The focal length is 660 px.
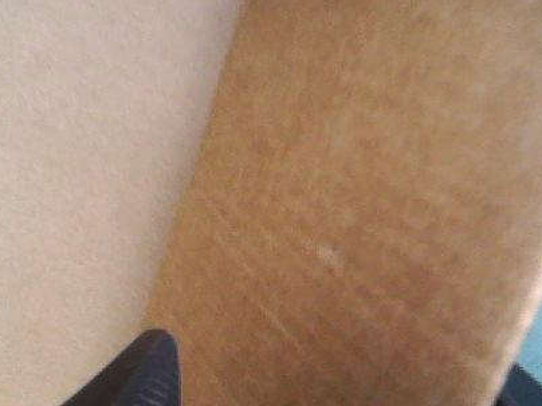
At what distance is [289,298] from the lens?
4.97 inches

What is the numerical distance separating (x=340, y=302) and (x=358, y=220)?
0.015 m

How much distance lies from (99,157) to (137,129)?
14 millimetres

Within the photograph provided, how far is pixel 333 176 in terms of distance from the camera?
12.1 centimetres

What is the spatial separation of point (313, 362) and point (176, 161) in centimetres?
9.5

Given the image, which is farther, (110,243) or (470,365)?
(110,243)

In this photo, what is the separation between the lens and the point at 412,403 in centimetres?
9.8

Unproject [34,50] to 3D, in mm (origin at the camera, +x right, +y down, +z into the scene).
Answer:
(-67, -43, 191)

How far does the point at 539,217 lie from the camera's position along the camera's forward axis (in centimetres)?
8.5

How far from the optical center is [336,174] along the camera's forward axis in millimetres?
120

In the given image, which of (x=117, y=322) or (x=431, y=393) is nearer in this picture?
(x=431, y=393)

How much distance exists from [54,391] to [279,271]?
0.116 m

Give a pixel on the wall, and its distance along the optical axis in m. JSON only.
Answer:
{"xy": [384, 181], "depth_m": 0.109}

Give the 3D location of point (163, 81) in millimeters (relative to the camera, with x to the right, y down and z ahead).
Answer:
(-31, -35, 190)

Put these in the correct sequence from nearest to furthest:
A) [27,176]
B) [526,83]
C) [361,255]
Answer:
[526,83]
[361,255]
[27,176]

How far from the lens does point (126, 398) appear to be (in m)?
0.094

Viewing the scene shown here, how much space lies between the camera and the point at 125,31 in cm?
18.9

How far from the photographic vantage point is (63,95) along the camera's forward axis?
0.194 metres
